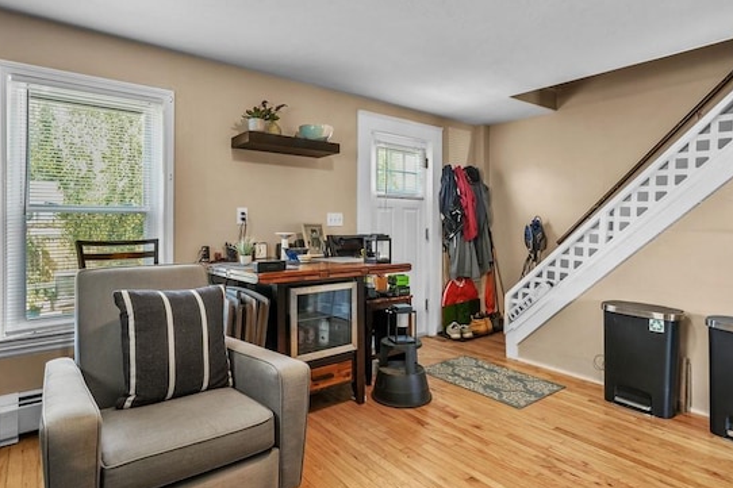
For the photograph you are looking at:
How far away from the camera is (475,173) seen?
492 centimetres

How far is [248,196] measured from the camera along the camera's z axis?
332 cm

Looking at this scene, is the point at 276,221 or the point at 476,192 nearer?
the point at 276,221

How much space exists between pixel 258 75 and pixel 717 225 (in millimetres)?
3333

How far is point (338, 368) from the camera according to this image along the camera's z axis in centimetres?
290

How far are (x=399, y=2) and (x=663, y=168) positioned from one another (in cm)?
227

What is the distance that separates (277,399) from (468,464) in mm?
1115

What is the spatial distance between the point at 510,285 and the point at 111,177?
408 centimetres

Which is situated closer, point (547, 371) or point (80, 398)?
point (80, 398)

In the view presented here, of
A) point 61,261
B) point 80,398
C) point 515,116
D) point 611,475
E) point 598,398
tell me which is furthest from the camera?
point 515,116

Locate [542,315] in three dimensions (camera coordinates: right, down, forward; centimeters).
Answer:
(149, 61, 376)

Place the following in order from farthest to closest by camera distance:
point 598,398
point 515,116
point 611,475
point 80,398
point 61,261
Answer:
point 515,116
point 598,398
point 61,261
point 611,475
point 80,398

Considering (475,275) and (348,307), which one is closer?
(348,307)

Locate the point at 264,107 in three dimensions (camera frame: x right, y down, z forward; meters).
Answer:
(-0.78, -1.04, 3.31)

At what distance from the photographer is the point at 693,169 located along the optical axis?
9.83 feet

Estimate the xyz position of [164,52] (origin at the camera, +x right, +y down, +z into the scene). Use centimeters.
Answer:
(-136, -129, 291)

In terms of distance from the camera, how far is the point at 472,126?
5.13m

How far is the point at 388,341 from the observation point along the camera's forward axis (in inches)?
121

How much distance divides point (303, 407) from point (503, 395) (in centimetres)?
187

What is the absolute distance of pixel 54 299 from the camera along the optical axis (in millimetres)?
2575

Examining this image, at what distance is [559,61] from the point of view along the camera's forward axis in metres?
3.23

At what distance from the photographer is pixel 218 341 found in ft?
6.37

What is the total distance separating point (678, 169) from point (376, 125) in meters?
2.40
